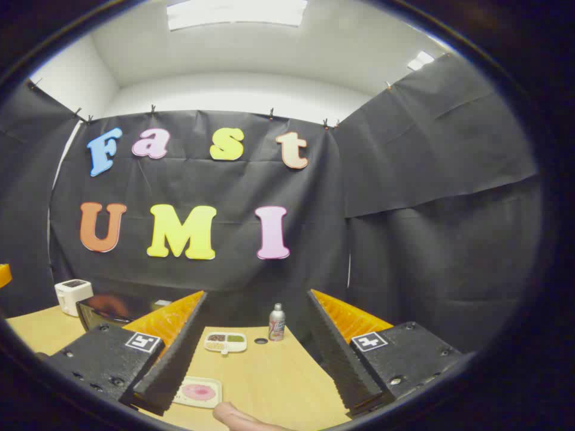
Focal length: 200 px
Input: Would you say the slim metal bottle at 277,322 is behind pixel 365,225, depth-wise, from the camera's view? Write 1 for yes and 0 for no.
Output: 0
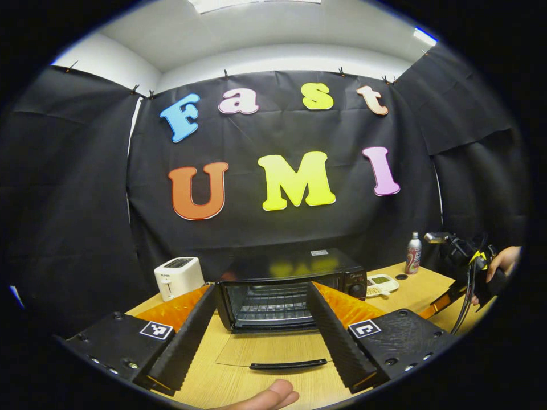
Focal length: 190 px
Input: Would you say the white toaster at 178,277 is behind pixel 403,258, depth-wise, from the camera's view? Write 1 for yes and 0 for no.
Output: 0
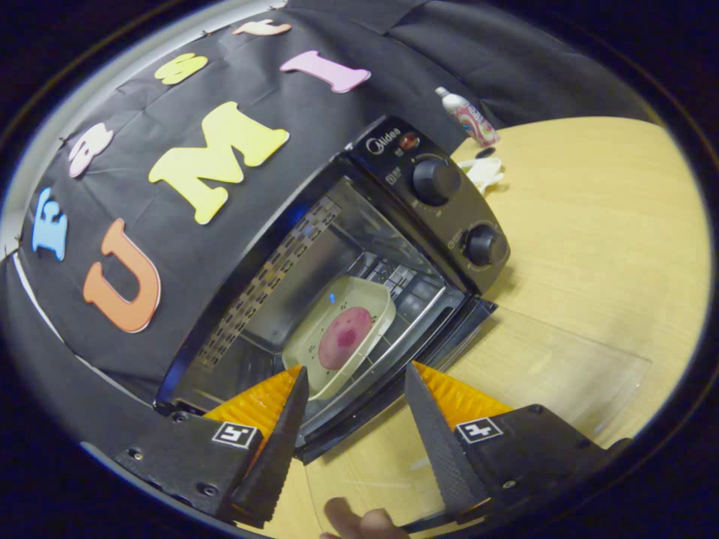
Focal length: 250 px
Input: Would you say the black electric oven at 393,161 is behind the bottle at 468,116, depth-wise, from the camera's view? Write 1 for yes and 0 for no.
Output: 0
